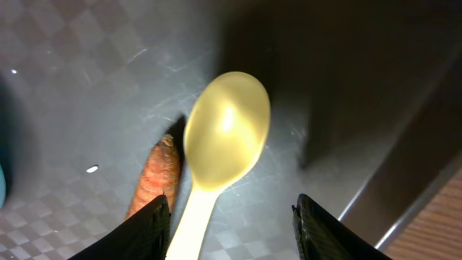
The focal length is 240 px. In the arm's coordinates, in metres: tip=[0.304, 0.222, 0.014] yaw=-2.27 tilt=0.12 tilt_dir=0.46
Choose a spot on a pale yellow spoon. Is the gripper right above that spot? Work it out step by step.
Pale yellow spoon: at (228, 123)
Going straight down, the gripper lands at: (233, 183)
Gap right in the image ≈ 0.000 m
Gap up in the image ≈ 0.038 m
Image right, in the arm's axes = (cos(yaw), sin(yaw)) = (cos(-2.27), sin(-2.27)) = (-0.644, -0.765)
Image up, in the arm's axes = (-sin(yaw), cos(yaw)) = (0.765, -0.644)
Move = gap right · image right + gap up · image up = 0.000 · (-0.644, -0.765) + 0.038 · (0.765, -0.644) = (0.029, -0.024) m
Target = tip + move = (0.304, 0.222) + (0.029, -0.024) = (0.333, 0.198) m
Length of the move = √(0.029² + (-0.024)²) = 0.038 m
Lined up (within 0.02 m)? 0.038 ≥ 0.02, so no
